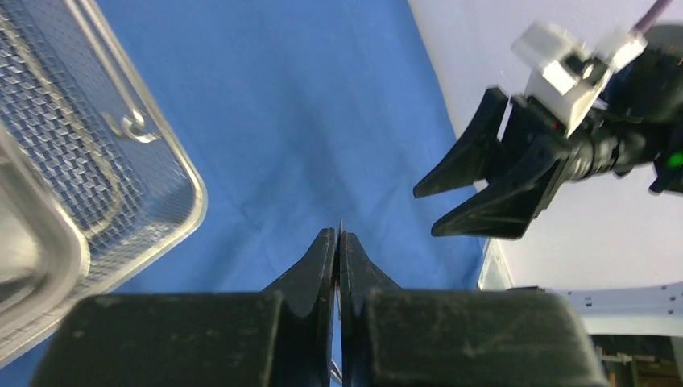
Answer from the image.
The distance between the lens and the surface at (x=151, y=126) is 8 inches.
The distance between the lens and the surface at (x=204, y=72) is 12 inches.
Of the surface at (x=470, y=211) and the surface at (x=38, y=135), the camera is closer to the surface at (x=38, y=135).
